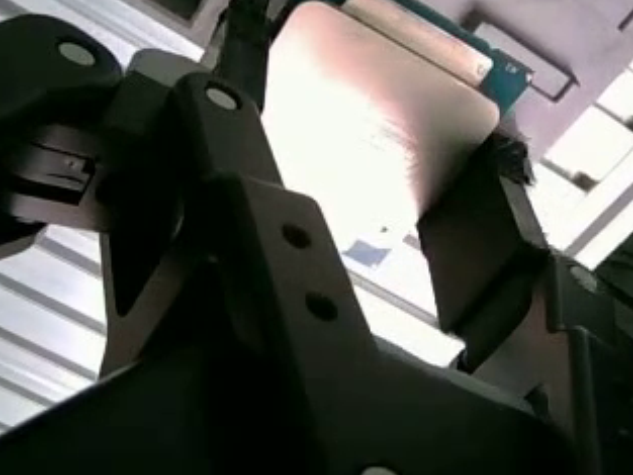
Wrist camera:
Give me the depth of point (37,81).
Somewhere near 96 mm.

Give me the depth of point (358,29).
Somewhere near 133 mm.

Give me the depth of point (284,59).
Somewhere near 135 mm.

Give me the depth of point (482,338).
Somewhere near 131 mm.

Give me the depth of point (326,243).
Somewhere near 89 mm.

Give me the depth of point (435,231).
Somewhere near 156 mm.

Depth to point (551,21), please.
About 361 mm.

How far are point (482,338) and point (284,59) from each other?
Looks like 56 mm.

